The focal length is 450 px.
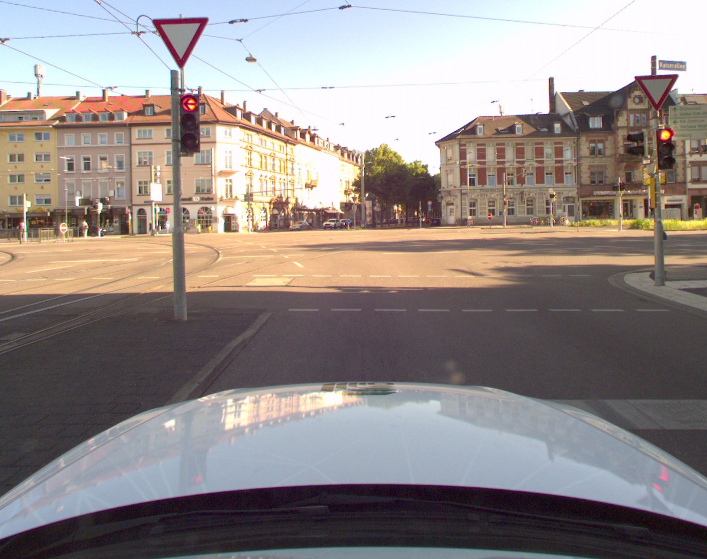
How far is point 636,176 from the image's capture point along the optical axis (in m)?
55.5

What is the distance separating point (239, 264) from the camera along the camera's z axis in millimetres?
13494

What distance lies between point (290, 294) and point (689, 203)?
216ft

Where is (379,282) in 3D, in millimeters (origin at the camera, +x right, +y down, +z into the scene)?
(567, 33, 9778)

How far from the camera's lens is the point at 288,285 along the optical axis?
943 centimetres

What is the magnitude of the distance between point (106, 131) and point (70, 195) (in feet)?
31.5

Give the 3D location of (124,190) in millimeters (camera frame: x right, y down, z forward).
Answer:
(-30048, -11574, 57063)

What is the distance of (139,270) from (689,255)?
17.1 metres

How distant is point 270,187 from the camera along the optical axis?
66.9 metres

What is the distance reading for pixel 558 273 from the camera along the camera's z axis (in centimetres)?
1108

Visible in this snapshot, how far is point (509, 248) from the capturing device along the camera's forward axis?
59.4 ft

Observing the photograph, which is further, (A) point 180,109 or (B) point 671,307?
(B) point 671,307

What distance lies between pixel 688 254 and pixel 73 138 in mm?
65421

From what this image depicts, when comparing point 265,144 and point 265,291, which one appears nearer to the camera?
point 265,291

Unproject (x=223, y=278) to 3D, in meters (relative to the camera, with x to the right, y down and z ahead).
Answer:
(-3.08, -0.06, 10.63)

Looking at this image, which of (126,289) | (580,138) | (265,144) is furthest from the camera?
(265,144)

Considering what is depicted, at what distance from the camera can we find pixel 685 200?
5627 cm

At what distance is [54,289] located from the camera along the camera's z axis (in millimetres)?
9495

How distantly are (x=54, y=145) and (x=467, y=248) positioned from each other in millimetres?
60175

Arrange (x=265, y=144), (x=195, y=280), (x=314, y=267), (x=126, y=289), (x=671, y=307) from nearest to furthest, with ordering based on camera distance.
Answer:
(x=671, y=307) < (x=126, y=289) < (x=195, y=280) < (x=314, y=267) < (x=265, y=144)

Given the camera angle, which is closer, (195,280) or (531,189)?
(195,280)

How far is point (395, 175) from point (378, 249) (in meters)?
52.1

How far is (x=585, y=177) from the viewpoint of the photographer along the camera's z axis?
184 feet
